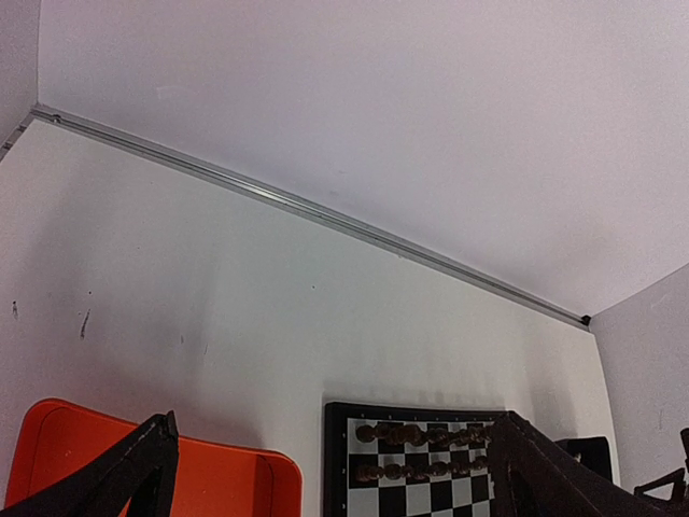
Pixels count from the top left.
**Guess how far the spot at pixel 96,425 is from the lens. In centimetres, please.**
It's roughly 20.6 centimetres from the lens.

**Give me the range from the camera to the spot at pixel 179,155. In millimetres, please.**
Roughly 382 millimetres from the viewpoint.

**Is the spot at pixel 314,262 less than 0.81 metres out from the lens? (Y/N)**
Y

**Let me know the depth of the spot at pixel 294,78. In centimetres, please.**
Close to 32.0 centimetres.

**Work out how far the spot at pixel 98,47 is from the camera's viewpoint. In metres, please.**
It's about 0.273 metres away.

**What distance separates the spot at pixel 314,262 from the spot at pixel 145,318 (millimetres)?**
The distance is about 187 millimetres.

